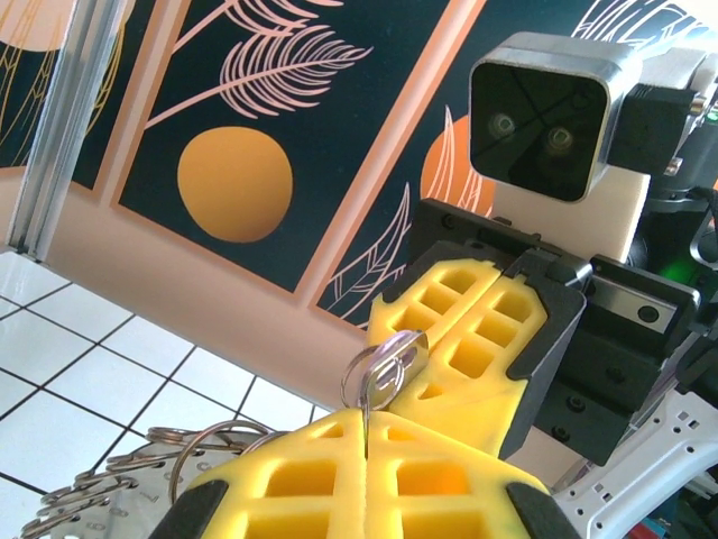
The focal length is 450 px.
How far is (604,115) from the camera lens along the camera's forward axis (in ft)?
0.387

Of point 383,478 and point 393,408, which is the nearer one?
point 383,478

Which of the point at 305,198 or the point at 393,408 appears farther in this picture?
the point at 305,198

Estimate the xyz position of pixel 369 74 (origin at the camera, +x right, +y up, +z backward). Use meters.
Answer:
(0.018, 0.275, -0.617)

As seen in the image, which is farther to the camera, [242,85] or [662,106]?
[242,85]

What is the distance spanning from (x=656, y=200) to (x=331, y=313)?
0.576 metres

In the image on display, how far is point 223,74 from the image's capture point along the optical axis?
0.625m

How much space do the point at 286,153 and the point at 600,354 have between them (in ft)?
1.885

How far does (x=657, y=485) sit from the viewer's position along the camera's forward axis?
0.407 meters

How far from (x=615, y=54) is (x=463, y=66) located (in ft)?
1.783

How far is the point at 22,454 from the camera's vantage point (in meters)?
0.402

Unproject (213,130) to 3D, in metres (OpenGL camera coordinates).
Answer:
(-0.211, 0.208, -0.650)

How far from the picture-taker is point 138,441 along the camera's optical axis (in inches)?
18.66

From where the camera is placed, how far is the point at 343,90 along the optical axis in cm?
62.5

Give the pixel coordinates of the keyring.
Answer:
(360, 377)

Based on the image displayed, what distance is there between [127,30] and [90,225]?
296mm

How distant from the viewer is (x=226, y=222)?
694 mm

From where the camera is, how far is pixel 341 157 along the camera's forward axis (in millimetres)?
656
